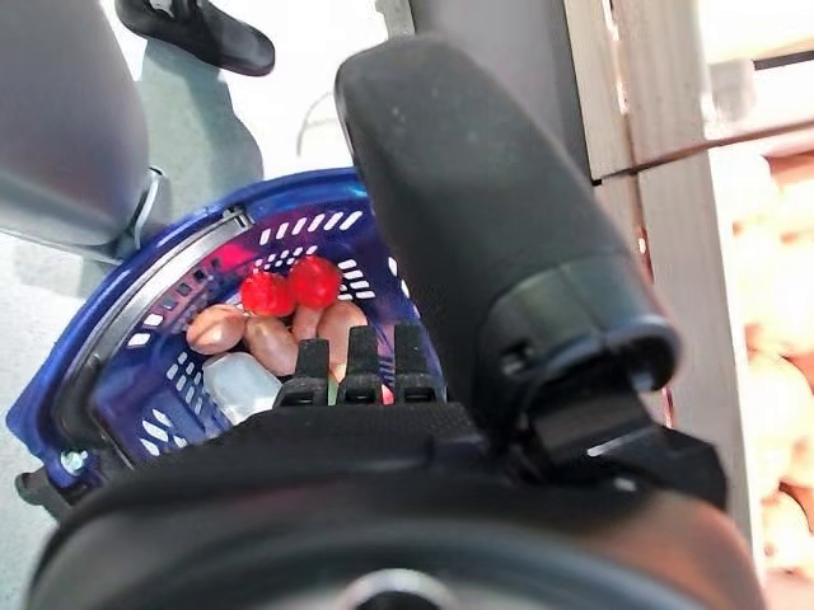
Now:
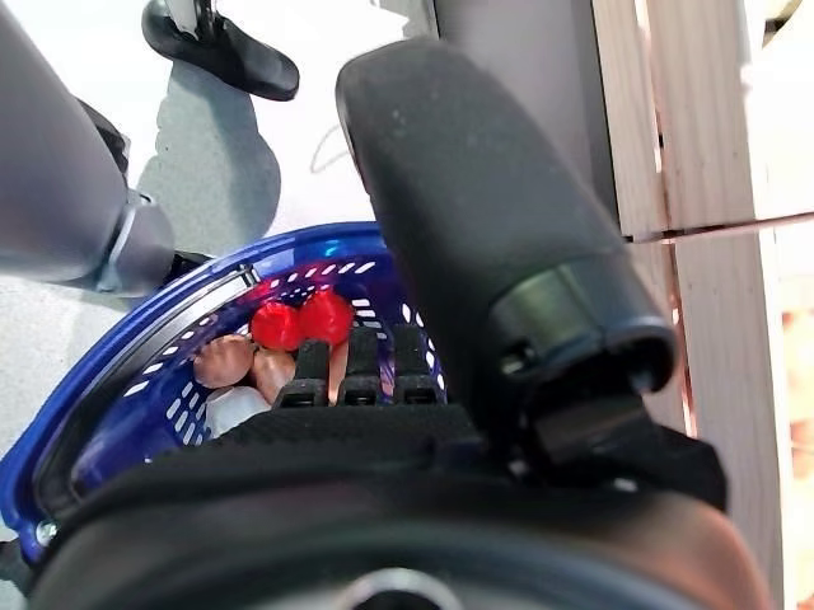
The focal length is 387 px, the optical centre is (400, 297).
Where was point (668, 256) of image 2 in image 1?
[633, 191]
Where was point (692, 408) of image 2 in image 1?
hidden
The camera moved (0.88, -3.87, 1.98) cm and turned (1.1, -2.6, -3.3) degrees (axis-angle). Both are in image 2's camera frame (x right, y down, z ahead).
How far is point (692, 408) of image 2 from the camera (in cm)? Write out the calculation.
In image 1: hidden, so can't triangulate
Depth by eye ≈ 28.4 cm
